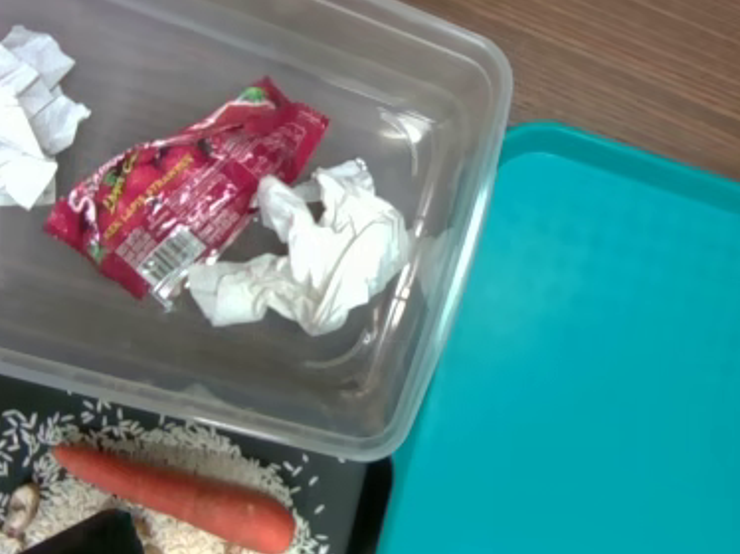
<question>Horizontally in the photo, is the path from the red wrapper to the teal tray located at (651, 406) to the right or to the left?
(a) left
(b) right</question>
<answer>(b) right</answer>
<question>Toward the teal tray located at (651, 406) in the image: is the red wrapper moved up or down?
(a) up
(b) down</question>
<answer>(b) down</answer>
